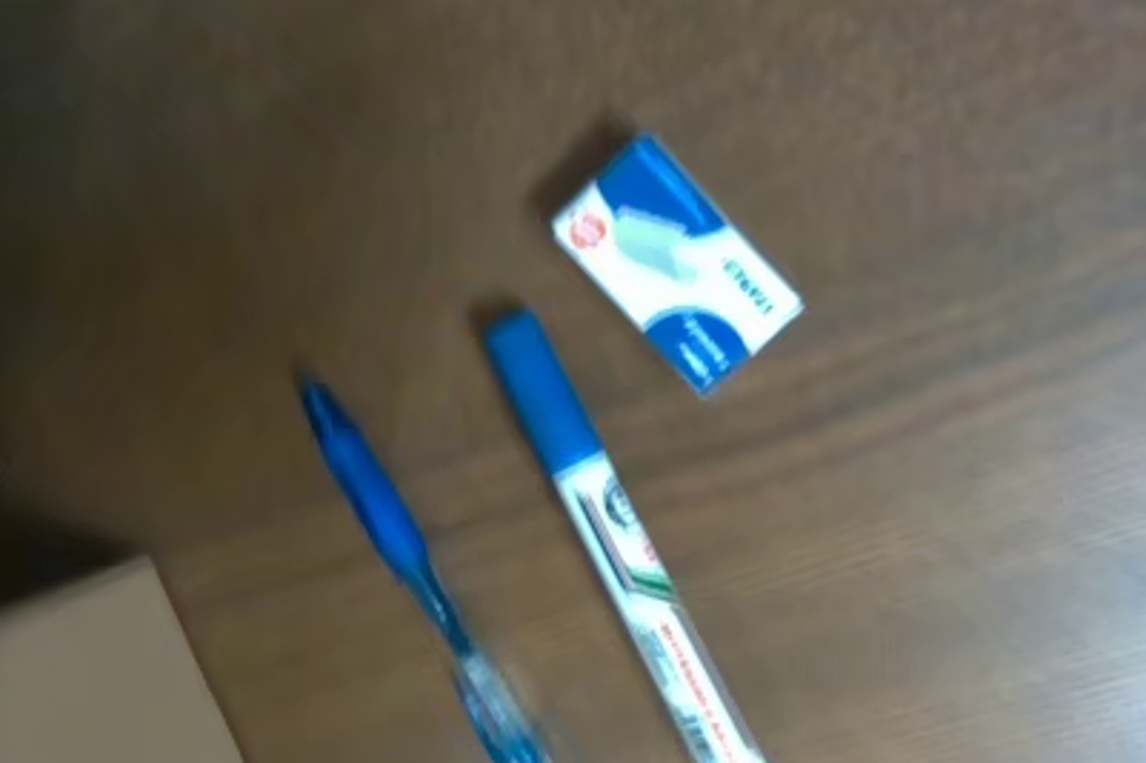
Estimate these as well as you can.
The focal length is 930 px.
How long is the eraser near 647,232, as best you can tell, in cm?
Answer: 5.2 centimetres
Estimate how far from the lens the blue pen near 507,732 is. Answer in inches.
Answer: 10.0 inches
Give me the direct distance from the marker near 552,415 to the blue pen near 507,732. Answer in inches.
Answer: 3.6 inches
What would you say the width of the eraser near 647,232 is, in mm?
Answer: 30 millimetres
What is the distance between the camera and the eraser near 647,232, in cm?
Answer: 20.8 centimetres
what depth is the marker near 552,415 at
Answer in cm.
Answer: 22.4 centimetres
